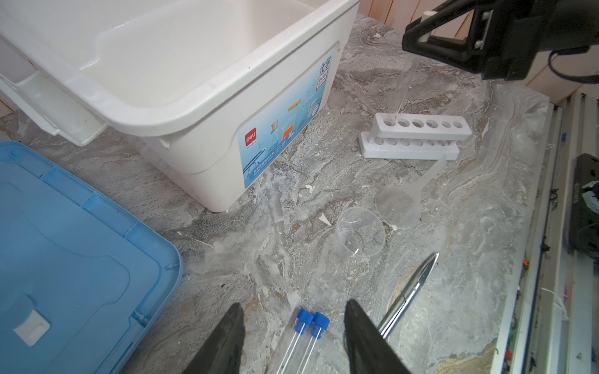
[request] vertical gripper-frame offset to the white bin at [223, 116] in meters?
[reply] 0.07 metres up.
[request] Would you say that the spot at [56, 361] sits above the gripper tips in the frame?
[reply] No.
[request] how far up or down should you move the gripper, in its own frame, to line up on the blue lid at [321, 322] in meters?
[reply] Move 0.12 metres down.
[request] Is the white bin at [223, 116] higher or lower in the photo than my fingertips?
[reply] The white bin at [223, 116] is higher in the photo.
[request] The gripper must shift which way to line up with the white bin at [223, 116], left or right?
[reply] I'm going with left.
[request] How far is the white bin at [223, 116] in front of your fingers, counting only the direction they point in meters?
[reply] About 0.10 metres, forward only.
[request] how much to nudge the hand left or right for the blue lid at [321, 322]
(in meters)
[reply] 0.03 metres right, more or less.
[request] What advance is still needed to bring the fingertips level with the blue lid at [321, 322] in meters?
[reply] 0.07 metres forward.
